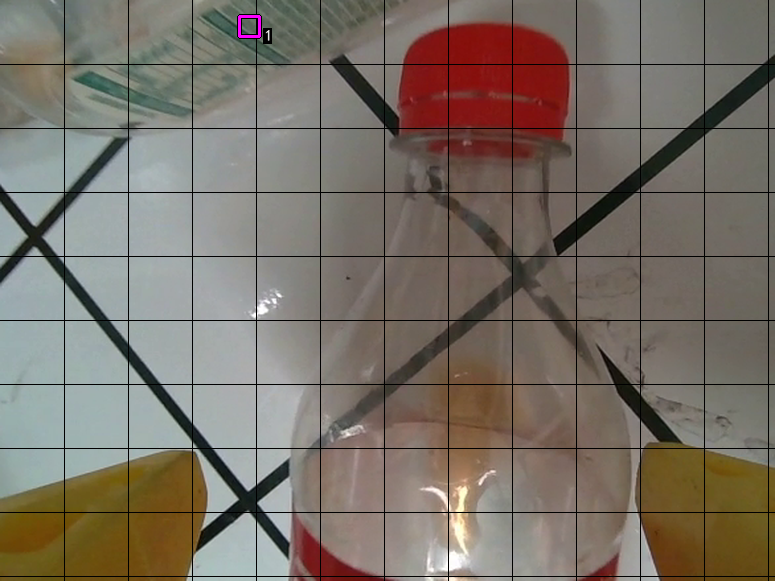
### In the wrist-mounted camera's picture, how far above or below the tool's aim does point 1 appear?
up by 2.8 inches

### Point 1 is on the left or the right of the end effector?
left

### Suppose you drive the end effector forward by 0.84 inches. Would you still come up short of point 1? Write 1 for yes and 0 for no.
1

